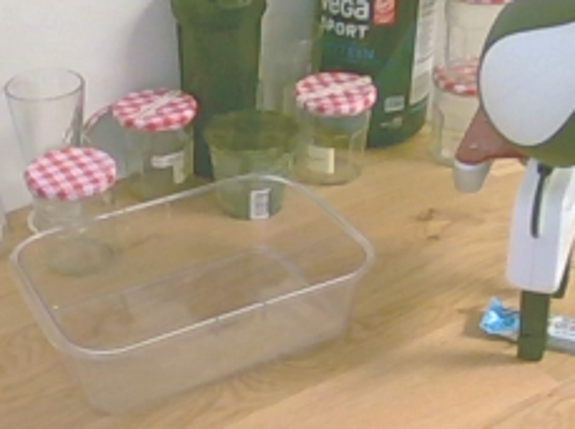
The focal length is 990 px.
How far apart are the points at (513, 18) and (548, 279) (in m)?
0.201
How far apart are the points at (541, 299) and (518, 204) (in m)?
0.105
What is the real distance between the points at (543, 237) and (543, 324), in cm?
11.4
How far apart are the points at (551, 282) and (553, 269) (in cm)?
1.0
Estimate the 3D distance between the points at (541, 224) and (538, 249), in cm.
1.9
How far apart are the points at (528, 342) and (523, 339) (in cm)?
0.4
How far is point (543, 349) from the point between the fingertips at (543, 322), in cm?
5.0
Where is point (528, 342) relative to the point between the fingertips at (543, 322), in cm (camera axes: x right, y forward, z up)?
-2.8, -4.0, -1.5
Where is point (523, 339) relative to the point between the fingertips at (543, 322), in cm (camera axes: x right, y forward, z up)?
-3.2, -4.0, -1.3
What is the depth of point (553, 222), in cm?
65.3
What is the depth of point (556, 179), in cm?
66.2
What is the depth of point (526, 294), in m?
0.736
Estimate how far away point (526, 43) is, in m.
0.537
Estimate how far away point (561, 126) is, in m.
0.536
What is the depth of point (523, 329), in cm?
76.3
